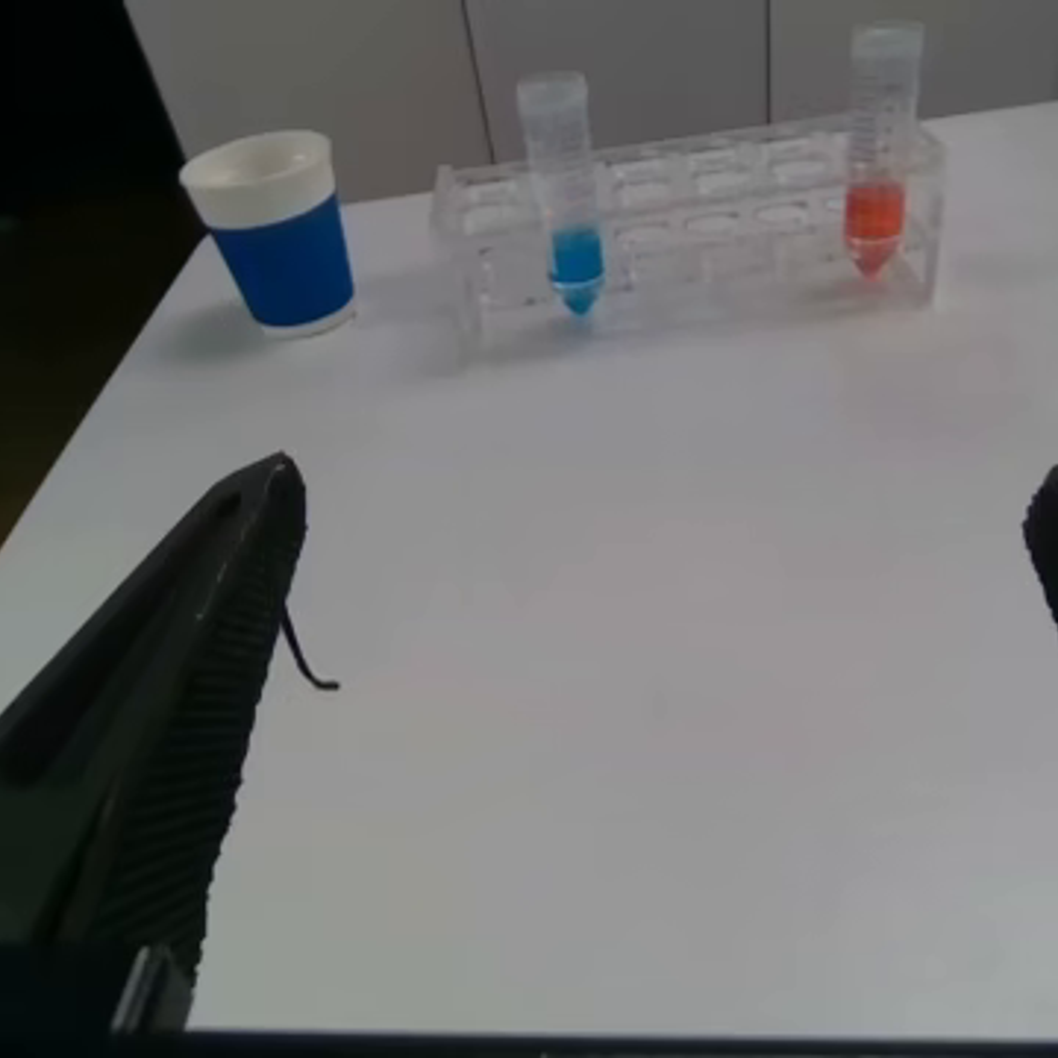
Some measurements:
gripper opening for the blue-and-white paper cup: 64 millimeters
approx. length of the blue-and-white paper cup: 105 millimeters
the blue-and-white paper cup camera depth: 460 millimeters
